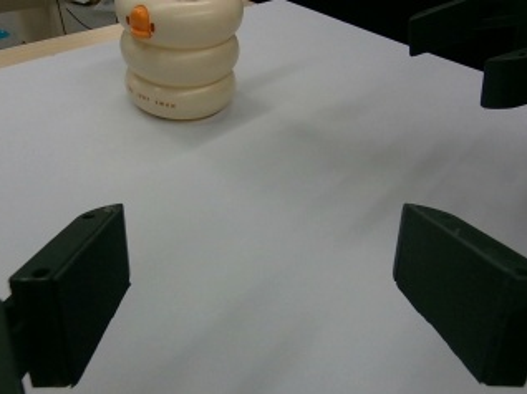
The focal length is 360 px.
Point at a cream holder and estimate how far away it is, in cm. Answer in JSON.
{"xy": [178, 45], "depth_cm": 27.1}
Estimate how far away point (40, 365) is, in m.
0.068
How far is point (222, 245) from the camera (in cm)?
23.1
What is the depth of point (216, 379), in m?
0.173
